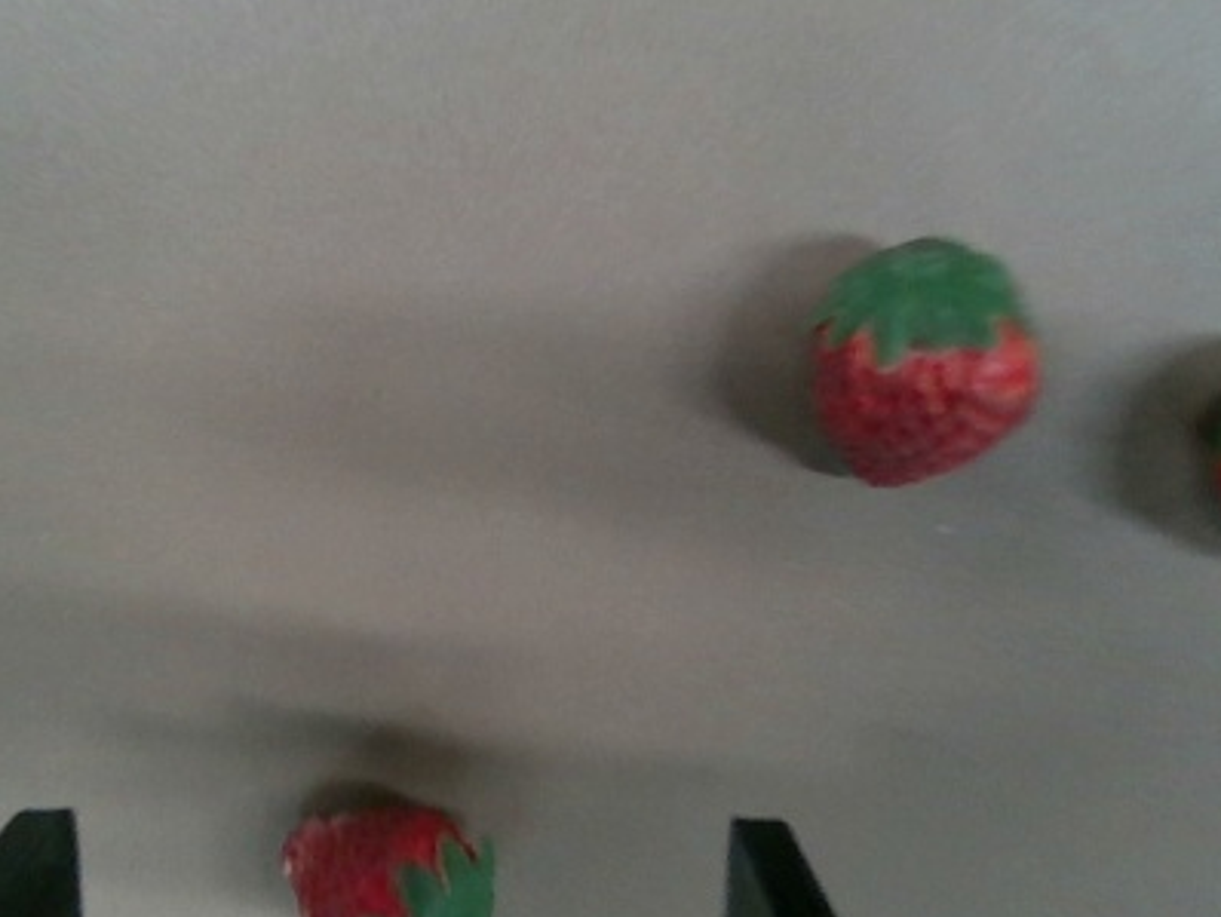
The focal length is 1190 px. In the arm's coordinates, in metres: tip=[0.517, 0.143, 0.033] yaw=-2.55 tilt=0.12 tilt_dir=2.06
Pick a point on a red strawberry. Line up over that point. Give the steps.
Red strawberry: pixel (394, 887)
Going straight down, the gripper lands at: (429, 709)
Gap right in the image: about -0.005 m
Gap up in the image: about -0.020 m
Image right, in the arm's axes = (cos(yaw), sin(yaw)) = (cos(-2.55), sin(-2.55)) = (-0.830, -0.558)
Image up, in the arm's axes = (-sin(yaw), cos(yaw)) = (0.558, -0.830)
Move = gap right * image right + gap up * image up = -0.005 * (-0.830, -0.558) + (-0.020) * (0.558, -0.830) = (-0.007, 0.019) m
Target = tip + move = (0.517, 0.143) + (-0.007, 0.019) = (0.510, 0.162) m
Distance to move = sqrt((-0.007)^2 + 0.019^2) = 0.02025 m
Lined up to begin with (within 0.02 m)? 0.02025 >= 0.02, so no
